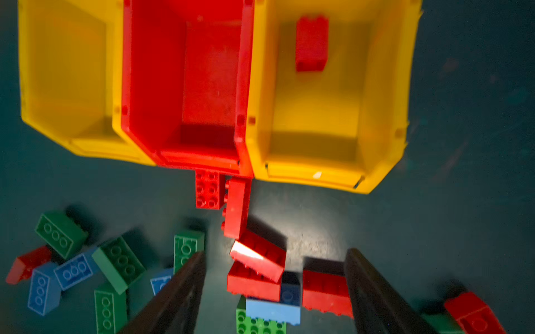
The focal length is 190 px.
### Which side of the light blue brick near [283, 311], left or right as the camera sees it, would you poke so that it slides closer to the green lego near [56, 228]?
Right.

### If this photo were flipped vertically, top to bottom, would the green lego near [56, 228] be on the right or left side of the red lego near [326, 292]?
Left.

